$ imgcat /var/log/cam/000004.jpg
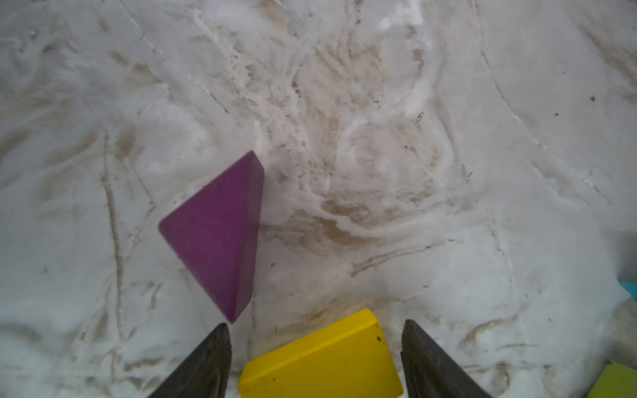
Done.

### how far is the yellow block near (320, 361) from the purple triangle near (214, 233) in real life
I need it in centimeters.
6.1 cm

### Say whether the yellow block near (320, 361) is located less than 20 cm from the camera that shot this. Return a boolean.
true

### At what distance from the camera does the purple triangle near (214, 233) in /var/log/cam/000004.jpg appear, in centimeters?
7.8 cm

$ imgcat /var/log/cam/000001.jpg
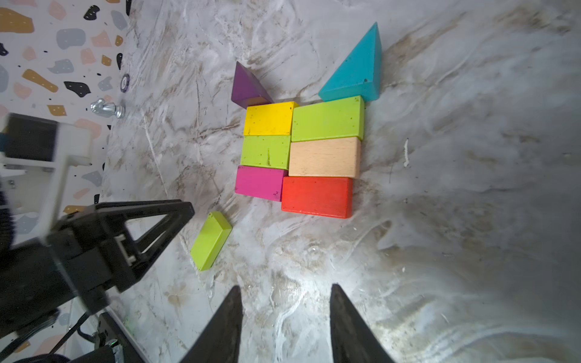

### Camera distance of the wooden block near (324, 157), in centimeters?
16.7 cm

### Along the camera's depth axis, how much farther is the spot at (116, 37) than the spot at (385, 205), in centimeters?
37.1 cm

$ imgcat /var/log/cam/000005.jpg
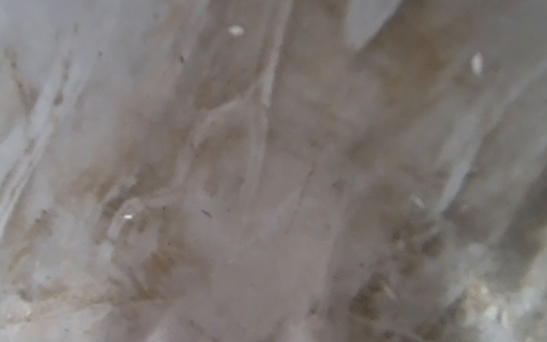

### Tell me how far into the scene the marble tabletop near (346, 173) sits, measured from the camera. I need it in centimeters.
8.4 cm

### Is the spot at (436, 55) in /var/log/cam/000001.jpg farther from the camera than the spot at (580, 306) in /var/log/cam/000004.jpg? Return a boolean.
true

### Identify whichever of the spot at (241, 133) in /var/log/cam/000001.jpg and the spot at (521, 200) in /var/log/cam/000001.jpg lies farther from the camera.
the spot at (241, 133) in /var/log/cam/000001.jpg

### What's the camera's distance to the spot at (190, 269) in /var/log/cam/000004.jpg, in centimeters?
7.7 cm

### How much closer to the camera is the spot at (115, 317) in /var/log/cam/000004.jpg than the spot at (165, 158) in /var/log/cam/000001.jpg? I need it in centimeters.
23.0 cm

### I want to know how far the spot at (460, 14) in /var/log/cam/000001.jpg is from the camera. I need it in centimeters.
13.8 cm

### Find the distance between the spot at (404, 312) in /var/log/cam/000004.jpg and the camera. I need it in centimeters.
10.6 cm

